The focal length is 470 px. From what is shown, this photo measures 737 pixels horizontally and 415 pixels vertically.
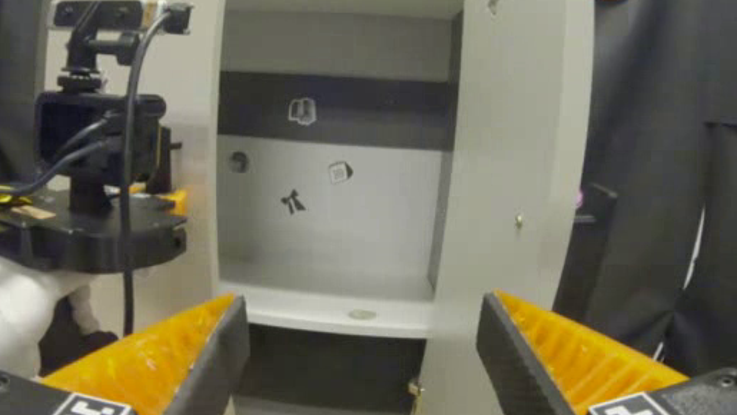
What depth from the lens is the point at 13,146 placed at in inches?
36.08

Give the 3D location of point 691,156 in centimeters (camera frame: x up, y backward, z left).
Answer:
(10.5, -97.5, -84.3)

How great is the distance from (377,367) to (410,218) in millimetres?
320

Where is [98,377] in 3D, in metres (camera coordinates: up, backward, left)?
(-0.052, -0.094, 0.066)

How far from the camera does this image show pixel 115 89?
1.439 ft

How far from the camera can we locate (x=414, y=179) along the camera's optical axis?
33.24 inches

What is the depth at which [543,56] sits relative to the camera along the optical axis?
219 millimetres

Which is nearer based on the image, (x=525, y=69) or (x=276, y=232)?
(x=525, y=69)

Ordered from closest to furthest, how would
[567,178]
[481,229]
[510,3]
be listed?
[567,178], [510,3], [481,229]

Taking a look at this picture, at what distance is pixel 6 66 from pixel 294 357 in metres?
1.053

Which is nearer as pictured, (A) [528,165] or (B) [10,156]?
(A) [528,165]

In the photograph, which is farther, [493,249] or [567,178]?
[493,249]

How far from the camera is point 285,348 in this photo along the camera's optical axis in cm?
77.1

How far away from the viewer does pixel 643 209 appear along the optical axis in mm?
1033

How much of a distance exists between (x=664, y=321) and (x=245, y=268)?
3.805ft

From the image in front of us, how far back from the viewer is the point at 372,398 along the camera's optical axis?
690mm

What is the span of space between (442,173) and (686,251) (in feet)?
2.720

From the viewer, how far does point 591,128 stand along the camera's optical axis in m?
0.983

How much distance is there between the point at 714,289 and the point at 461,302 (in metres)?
1.007

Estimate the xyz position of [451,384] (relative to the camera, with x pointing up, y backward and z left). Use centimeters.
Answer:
(-19.8, -41.3, -7.9)

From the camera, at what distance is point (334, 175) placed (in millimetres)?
849

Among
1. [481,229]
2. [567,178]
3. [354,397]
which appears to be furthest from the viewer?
[354,397]

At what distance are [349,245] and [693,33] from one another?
103.9 centimetres
